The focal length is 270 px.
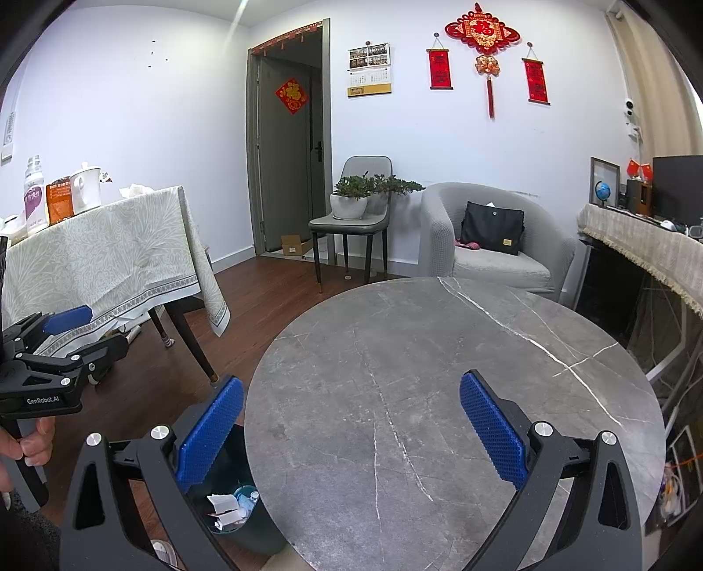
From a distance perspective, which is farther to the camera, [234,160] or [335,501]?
[234,160]

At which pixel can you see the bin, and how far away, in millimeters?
(232, 509), 444 millimeters

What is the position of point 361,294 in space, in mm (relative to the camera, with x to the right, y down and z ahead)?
(17, -2, 410)

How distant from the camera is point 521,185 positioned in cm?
127.9

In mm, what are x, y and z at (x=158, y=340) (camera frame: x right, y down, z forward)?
(-1021, 236, 1154)

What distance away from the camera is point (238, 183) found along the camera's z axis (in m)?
2.08

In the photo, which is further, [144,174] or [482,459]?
[144,174]

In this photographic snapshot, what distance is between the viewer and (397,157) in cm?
155.6

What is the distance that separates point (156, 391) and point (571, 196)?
93.07 inches

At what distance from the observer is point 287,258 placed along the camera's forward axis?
7.604ft

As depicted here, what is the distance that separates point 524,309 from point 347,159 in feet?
5.42

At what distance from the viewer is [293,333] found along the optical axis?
1.034ft

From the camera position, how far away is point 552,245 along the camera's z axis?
938 millimetres

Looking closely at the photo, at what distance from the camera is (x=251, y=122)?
6.365 feet

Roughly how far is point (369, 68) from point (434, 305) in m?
1.83

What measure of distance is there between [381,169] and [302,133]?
135.5 cm

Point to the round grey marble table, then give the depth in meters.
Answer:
(439, 395), 0.219 meters

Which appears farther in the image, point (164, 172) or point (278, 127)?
point (278, 127)

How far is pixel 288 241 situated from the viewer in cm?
233.0
